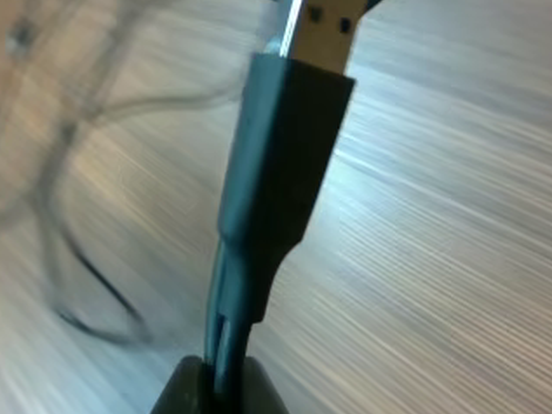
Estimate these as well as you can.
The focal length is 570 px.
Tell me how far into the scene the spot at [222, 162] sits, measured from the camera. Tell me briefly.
I'd say 325 millimeters.
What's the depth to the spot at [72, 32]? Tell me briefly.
Depth: 430 millimeters.
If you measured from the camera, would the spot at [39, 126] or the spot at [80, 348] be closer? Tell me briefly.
That's the spot at [80, 348].
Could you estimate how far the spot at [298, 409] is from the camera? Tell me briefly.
The depth is 274 millimeters.
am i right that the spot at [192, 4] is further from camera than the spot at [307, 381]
Yes.
